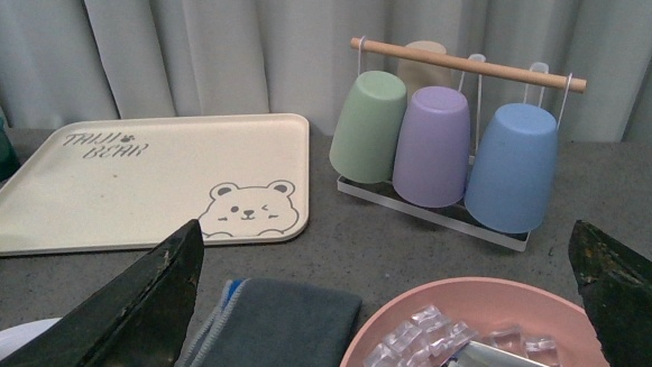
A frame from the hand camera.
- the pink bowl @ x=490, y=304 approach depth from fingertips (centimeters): 13.8
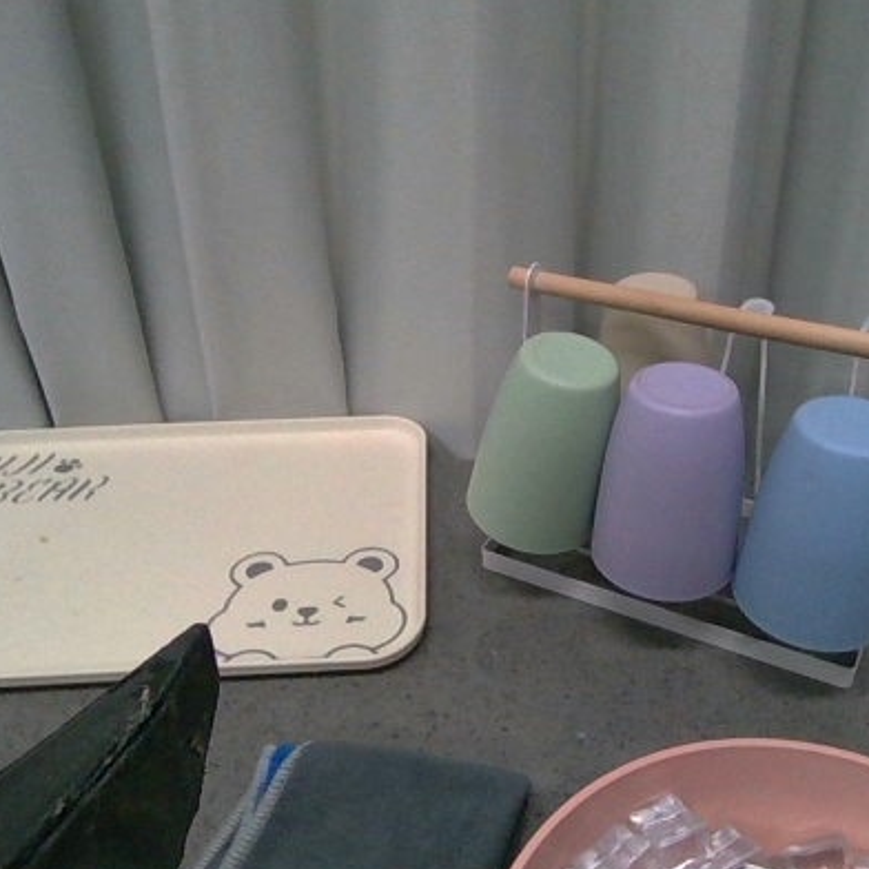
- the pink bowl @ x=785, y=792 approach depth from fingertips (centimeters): 13.9
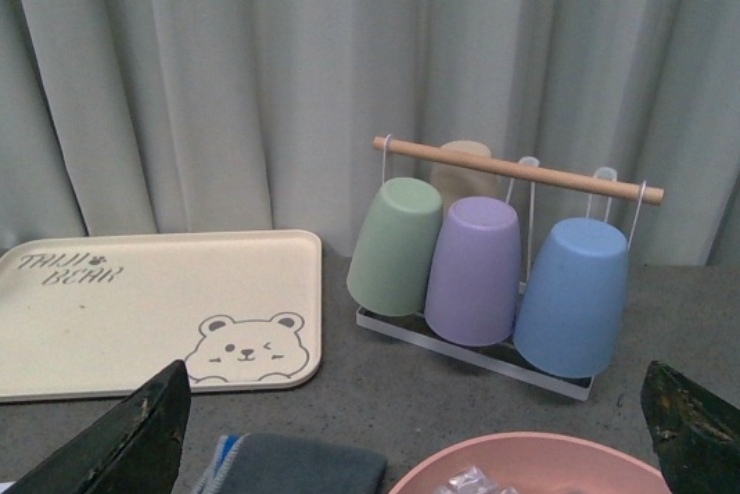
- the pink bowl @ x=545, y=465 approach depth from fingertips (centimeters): 13.9
